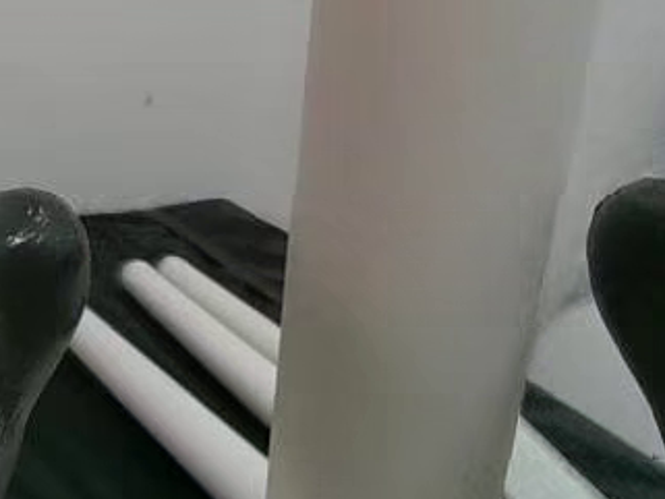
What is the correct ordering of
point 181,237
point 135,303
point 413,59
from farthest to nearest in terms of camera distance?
point 181,237, point 135,303, point 413,59

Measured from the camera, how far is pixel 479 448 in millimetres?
101

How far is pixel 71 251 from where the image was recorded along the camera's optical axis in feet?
0.294

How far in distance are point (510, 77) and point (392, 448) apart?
0.141ft

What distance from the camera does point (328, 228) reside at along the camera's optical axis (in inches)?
3.75

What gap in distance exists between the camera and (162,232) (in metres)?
0.735

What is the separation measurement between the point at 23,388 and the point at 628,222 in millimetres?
64

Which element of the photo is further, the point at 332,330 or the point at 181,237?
the point at 181,237

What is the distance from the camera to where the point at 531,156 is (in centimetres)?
9.2

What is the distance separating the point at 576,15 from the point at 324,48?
1.06 inches

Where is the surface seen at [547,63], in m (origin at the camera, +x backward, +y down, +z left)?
(-0.088, -0.020, -0.023)

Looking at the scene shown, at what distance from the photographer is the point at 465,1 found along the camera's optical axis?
82mm

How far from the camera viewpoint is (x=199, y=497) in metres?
0.432

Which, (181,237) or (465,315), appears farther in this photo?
(181,237)

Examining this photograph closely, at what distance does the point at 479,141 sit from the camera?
89 millimetres

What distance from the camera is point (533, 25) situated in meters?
0.085

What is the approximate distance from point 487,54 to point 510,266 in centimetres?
2.4

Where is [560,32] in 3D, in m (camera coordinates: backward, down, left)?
(-0.088, -0.023, -0.024)

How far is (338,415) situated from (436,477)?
0.013m

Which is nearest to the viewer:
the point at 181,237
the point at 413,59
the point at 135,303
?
the point at 413,59

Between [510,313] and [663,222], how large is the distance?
19mm

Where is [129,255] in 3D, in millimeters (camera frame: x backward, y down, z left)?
(-673, 5, 164)

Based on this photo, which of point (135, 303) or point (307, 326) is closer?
point (307, 326)
